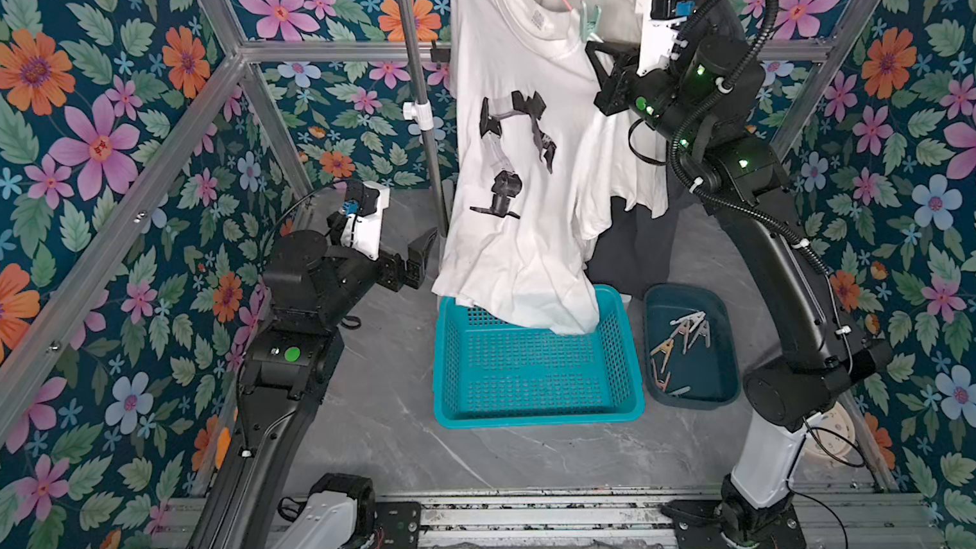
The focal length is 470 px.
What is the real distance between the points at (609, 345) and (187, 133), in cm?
82.9
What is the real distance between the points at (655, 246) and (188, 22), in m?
0.964
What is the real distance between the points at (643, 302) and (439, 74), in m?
0.643
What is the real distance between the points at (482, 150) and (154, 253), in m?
0.575
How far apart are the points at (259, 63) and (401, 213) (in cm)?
44.8
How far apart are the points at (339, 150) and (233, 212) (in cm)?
29.1
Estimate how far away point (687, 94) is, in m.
0.489
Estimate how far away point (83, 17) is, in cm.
63.0
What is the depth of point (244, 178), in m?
1.011
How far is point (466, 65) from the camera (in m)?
0.845
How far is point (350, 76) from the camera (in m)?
1.007
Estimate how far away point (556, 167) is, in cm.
79.4
